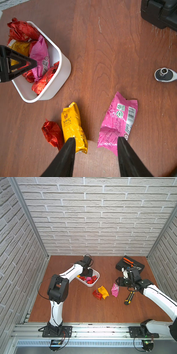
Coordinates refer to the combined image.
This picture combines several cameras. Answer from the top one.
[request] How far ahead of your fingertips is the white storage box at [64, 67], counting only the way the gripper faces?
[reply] 190 millimeters
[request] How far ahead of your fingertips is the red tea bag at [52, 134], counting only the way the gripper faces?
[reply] 105 millimeters
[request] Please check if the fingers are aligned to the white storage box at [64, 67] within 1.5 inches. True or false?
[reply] false
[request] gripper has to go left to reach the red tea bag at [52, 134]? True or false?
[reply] true
